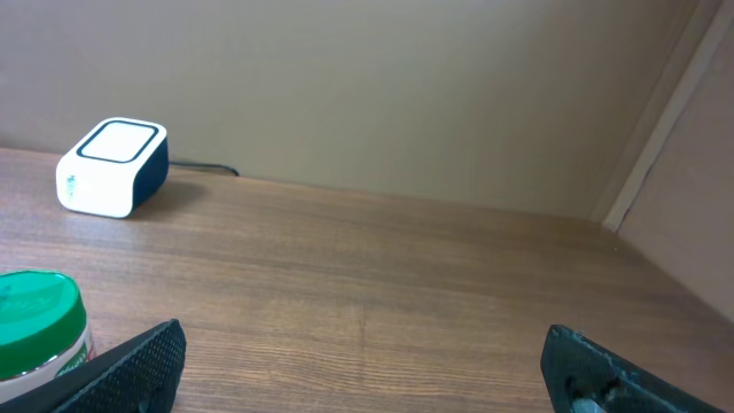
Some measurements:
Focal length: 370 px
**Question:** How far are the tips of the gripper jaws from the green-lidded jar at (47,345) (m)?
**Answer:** 0.210 meters

